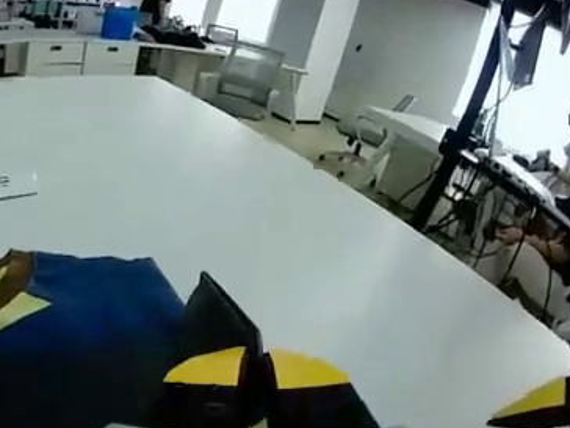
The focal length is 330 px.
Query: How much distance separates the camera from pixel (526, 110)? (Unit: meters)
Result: 3.069 meters.
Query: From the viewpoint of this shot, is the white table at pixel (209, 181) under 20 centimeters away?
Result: No.
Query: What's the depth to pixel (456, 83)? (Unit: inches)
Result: 146.9 inches.
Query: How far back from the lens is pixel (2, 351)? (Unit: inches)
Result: 5.1 inches.
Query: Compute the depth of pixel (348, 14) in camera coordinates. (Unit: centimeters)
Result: 385.4 centimeters.
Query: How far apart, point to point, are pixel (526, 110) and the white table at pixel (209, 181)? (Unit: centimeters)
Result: 421.5 centimeters.
